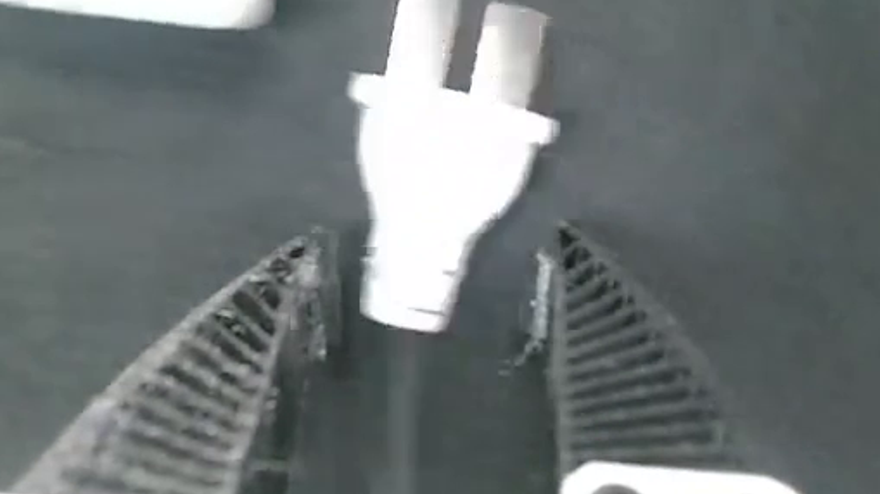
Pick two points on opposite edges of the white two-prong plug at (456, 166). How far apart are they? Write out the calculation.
True size ≈ 3.0 cm
Endpoints: (359, 111), (513, 199)
Size in the image = √((513 - 359)² + (199 - 111)²) = 177 px
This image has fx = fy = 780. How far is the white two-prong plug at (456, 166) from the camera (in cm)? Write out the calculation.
Depth = focal length · true size / size in the image = 780 · 3.0 / 177 = 13.2 cm
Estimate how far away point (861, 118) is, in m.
0.14
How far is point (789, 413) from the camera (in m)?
0.14
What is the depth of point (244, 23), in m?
0.12
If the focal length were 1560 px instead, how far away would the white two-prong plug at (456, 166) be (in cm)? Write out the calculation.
Depth = focal length · true size / size in the image = 1560 · 3.0 / 177 = 26.4 cm
